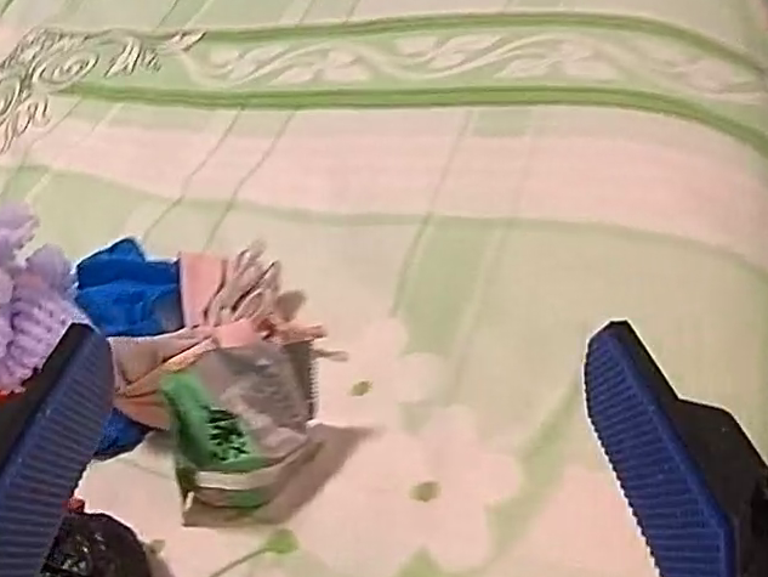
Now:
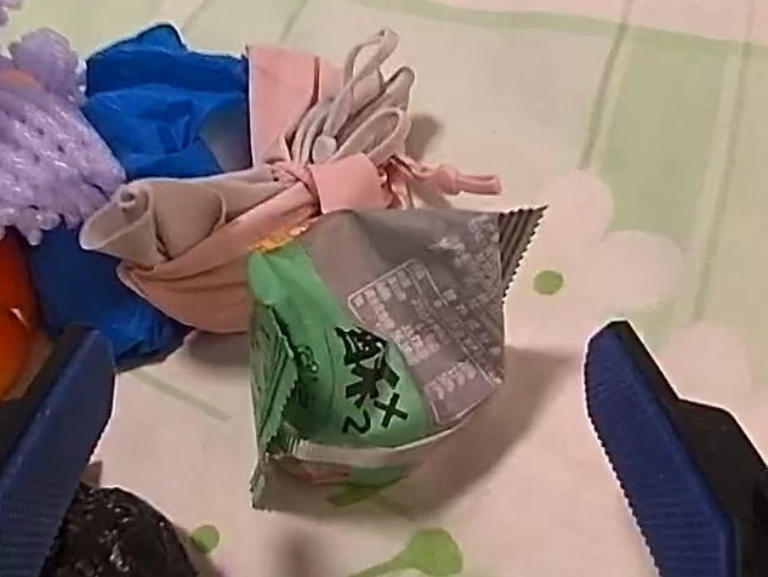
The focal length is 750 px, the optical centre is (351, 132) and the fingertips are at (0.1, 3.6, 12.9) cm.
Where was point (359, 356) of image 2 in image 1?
[217, 420]
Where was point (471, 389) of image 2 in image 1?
[288, 441]
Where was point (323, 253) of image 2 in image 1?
[204, 370]
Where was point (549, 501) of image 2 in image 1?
[349, 509]
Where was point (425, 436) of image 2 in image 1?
[263, 467]
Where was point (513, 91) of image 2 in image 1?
[352, 268]
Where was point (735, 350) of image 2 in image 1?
[471, 421]
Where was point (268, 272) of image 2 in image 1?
[173, 381]
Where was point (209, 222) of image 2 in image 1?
[152, 362]
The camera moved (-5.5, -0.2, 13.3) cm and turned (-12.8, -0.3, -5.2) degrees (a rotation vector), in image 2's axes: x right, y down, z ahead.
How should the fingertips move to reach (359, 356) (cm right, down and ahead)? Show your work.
In image 1: (217, 420)
Lens distortion: too large to triangulate
Estimated depth ≈ 13.6 cm
Right of the camera = (x - centre x) * depth / focal length = (359 - 351) * 13.6 / 750 = 0.1 cm
Down from the camera = (y - centre y) * depth / focal length = (356 - 132) * 13.6 / 750 = 4.1 cm
Offset = (right, down, depth) - fingertips = (0.1, 4.1, 13.6) - (0.1, 3.6, 12.9) = (0.0, 0.5, 0.7) cm
Between the fingers? maybe
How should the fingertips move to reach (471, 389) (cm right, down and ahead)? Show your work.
In image 1: (288, 441)
Lens distortion: too large to triangulate
Estimated depth ≈ 14.5 cm
Right of the camera ≈ 2.4 cm
Down from the camera ≈ 5.2 cm
Offset = (right, down, depth) - fingertips = (2.4, 5.2, 14.5) - (0.1, 3.6, 12.9) = (2.3, 1.6, 1.6) cm
Between the fingers? no
